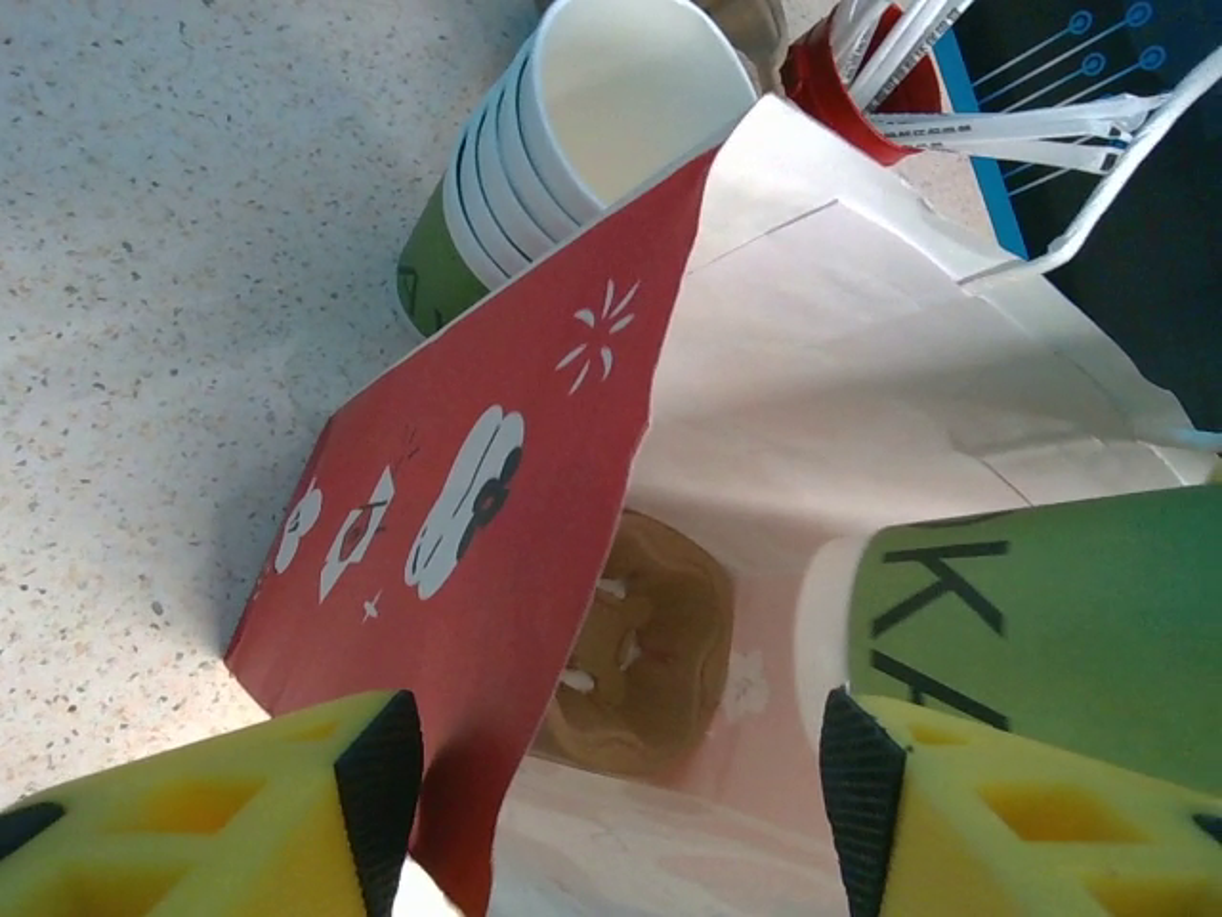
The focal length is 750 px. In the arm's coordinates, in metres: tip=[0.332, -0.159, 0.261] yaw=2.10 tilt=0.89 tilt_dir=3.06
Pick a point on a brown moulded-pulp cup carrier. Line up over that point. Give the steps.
Brown moulded-pulp cup carrier: at (640, 640)
Spot straight below the gripper: (265, 653)
Gap right in the image: about 0.166 m
Gap up in the image: about 0.004 m
Image right, in the arm's axes = (cos(yaw), sin(yaw)) = (cos(2.10), sin(2.10)) = (-0.505, 0.863)
Image up, in the arm's axes = (-sin(yaw), cos(yaw)) = (-0.863, -0.505)
Move = gap right * image right + gap up * image up = 0.166 * (-0.505, 0.863) + 0.004 * (-0.863, -0.505) = (-0.087, 0.141) m
Goal = tip + move = (0.332, -0.159) + (-0.087, 0.141) = (0.245, -0.018) m
Distance to move = sqrt((-0.087)^2 + 0.141^2) = 0.166 m
Lined up already (within 0.02 m)? 0.166 >= 0.02, so no
